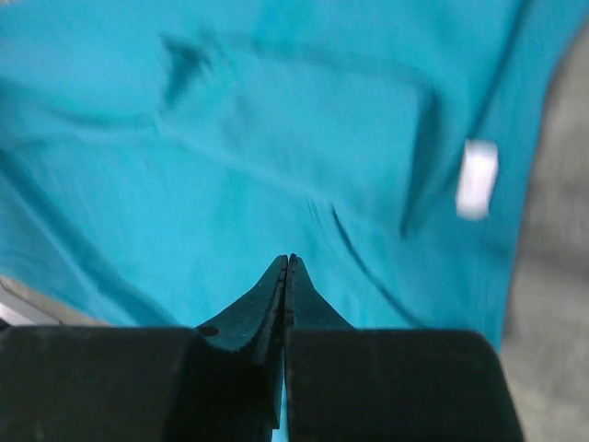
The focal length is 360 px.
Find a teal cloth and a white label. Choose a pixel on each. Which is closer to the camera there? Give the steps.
Teal cloth: at (189, 142), depth ≈ 20.3 cm
White label: at (481, 157), depth ≈ 14.5 cm
Depths: 14.5 < 20.3
Answer: white label
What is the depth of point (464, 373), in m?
0.03
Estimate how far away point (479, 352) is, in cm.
3.3
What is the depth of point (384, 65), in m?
0.15
